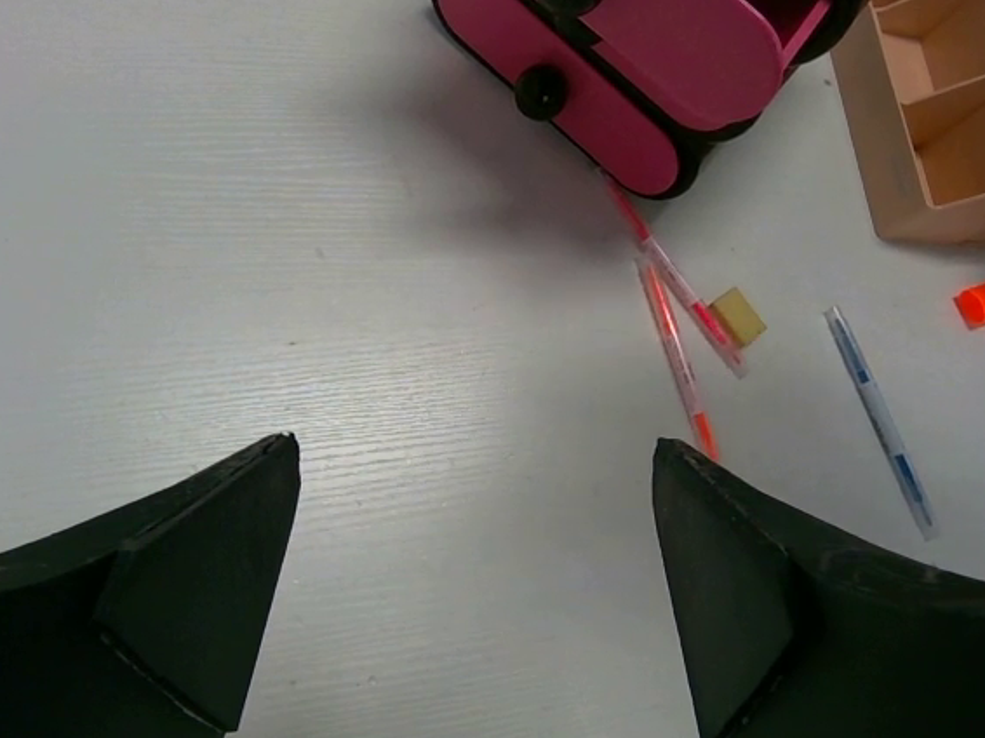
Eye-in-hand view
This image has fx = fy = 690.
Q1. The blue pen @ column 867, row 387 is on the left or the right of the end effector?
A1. right

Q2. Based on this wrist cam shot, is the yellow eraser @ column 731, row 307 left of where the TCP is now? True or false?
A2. False

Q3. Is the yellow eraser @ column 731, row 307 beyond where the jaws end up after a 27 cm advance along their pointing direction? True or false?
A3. False

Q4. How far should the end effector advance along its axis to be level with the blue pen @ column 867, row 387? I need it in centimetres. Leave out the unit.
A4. 19

